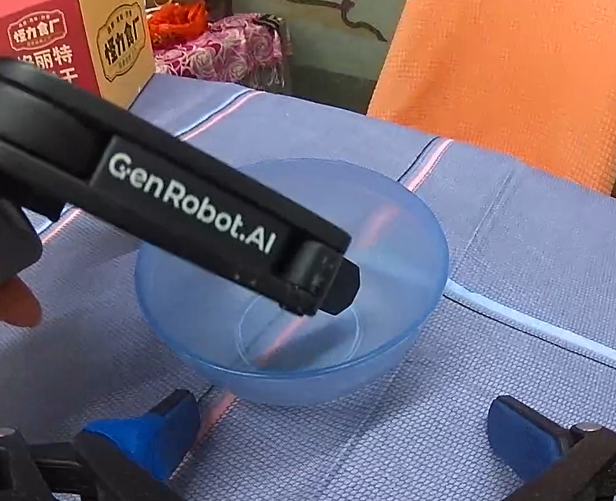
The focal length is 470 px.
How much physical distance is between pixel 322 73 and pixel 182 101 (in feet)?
3.798

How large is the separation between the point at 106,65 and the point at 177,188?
27.7 cm

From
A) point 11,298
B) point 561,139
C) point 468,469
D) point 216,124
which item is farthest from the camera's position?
point 561,139

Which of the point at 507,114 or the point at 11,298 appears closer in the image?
the point at 11,298

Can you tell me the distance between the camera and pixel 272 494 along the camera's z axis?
0.157m

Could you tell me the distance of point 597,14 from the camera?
1.646 feet

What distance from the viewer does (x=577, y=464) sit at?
6.8cm

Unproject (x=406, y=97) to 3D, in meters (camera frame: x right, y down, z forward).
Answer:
(0.156, -0.249, 0.729)

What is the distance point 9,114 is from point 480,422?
0.183 metres

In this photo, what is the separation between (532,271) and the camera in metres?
0.227

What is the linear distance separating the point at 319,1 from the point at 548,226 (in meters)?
1.297

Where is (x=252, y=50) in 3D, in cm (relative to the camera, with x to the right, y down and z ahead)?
(-16.9, -58.2, 129.4)

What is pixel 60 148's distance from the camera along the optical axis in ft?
0.255

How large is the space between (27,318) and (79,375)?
0.242 feet

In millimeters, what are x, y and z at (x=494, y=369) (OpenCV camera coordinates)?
(79, 50, 188)

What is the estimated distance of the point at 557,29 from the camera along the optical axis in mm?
547

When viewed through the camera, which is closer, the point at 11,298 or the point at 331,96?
the point at 11,298

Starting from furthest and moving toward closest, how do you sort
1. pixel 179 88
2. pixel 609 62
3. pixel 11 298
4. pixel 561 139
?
pixel 561 139 → pixel 609 62 → pixel 179 88 → pixel 11 298

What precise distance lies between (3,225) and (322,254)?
0.259 feet

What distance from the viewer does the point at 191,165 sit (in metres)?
0.088

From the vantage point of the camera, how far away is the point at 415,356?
0.645 ft

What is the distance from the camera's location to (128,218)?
0.084 meters
